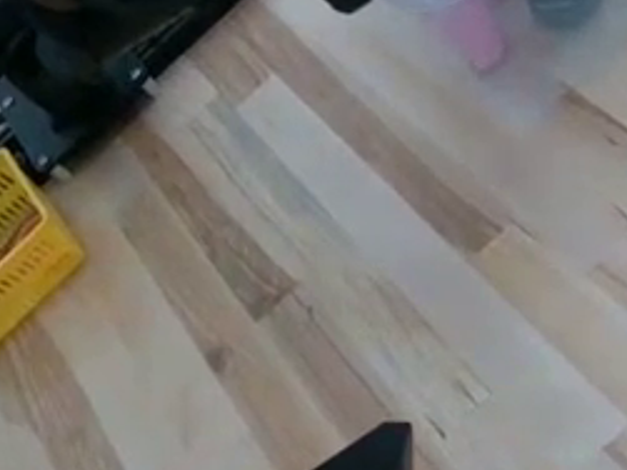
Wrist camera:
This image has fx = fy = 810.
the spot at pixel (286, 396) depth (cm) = 53.0
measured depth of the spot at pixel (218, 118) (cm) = 70.2
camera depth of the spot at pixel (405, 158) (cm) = 57.7
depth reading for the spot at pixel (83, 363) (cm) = 64.1
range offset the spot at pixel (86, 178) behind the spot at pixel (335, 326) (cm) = 21.6
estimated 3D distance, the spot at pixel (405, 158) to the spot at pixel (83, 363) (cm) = 28.4
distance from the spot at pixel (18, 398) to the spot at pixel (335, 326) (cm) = 27.0
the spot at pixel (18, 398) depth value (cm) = 65.7
